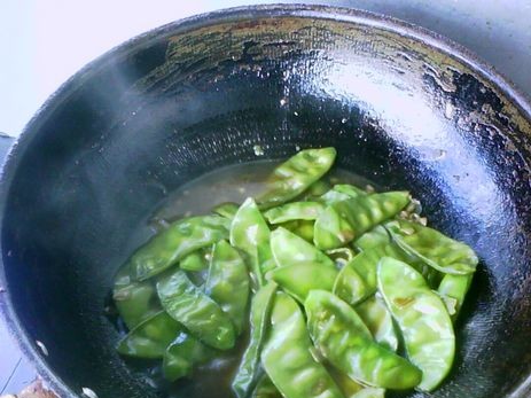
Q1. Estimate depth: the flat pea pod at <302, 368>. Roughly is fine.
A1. 23 inches

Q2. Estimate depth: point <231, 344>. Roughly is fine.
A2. 24 inches

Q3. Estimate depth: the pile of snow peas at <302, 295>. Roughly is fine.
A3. 25 inches

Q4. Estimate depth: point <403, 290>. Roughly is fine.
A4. 24 inches

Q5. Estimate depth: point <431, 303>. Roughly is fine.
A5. 24 inches

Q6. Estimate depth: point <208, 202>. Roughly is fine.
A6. 27 inches

